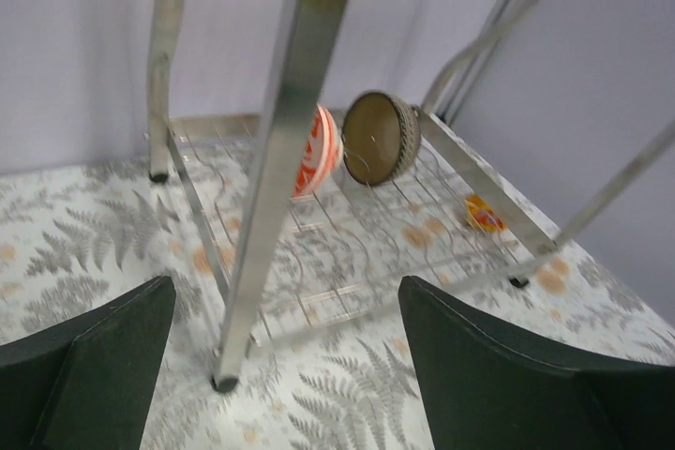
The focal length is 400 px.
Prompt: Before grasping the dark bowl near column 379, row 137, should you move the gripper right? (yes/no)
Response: Yes.

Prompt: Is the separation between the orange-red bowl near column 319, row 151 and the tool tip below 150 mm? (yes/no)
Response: No.

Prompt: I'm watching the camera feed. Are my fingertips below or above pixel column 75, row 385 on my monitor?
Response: Above.

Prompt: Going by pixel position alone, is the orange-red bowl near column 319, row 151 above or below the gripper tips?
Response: Above.

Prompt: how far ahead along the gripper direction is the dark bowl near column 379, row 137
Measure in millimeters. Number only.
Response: 302

